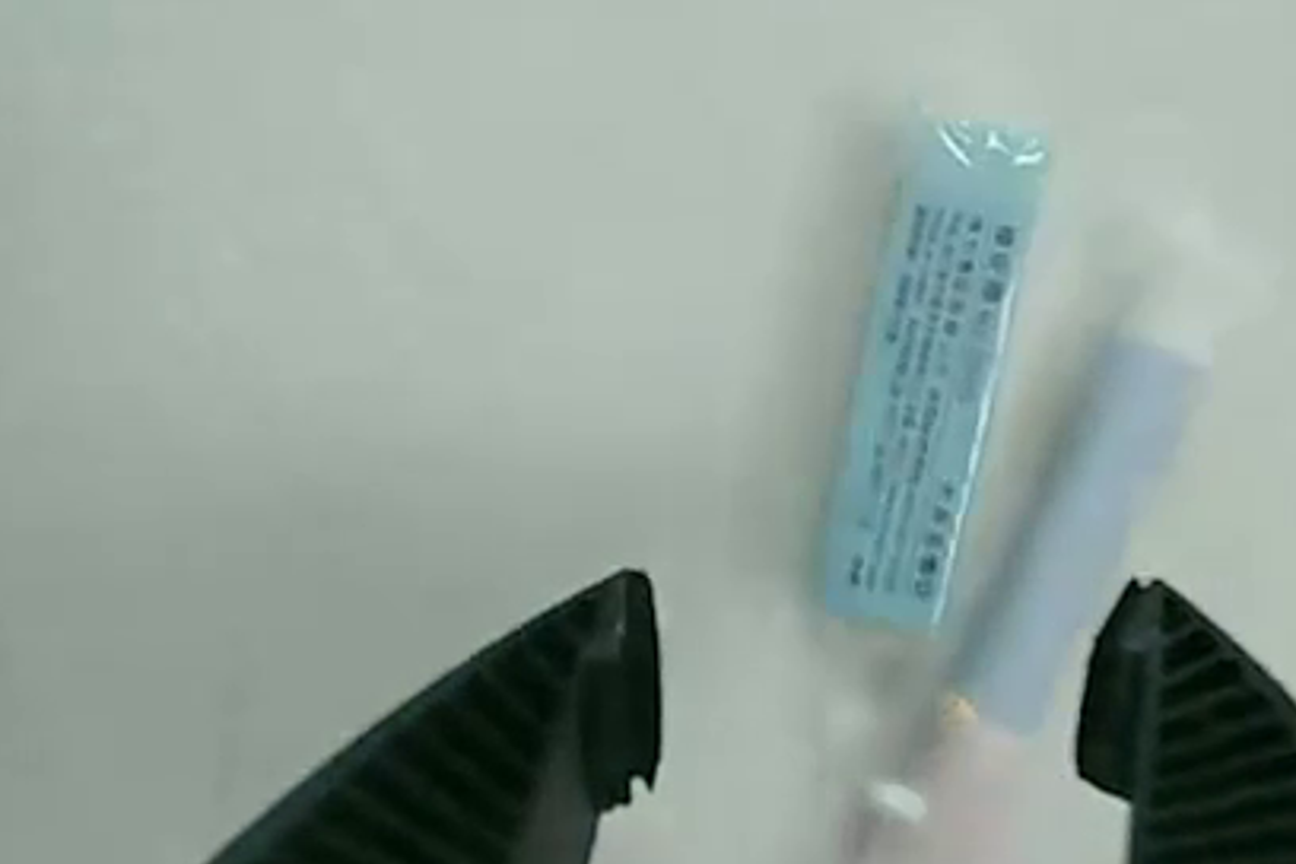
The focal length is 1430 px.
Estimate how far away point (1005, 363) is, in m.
0.187
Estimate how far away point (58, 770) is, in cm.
18.8
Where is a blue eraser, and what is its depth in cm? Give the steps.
Position in the image: (960, 233)
Edge pixels: (872, 619), (984, 124)
Span in the image = √((984 - 872)² + (619 - 124)²) = 508 px
Actual span ≈ 6.4 cm
Distance = focal length × actual span / span in the image = 1430 × 6.4 / 508 = 18.0 cm
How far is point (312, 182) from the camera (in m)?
0.183
